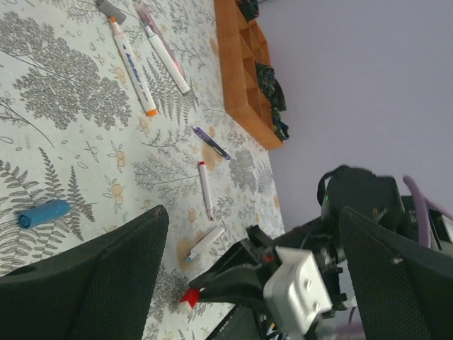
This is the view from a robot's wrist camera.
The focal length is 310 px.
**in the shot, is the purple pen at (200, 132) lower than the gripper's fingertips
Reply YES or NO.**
NO

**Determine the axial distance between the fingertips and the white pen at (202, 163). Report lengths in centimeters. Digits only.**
22.0

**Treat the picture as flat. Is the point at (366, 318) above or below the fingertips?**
below

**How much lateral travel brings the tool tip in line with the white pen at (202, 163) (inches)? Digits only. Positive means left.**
+3.3

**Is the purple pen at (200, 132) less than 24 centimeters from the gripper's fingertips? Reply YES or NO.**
NO

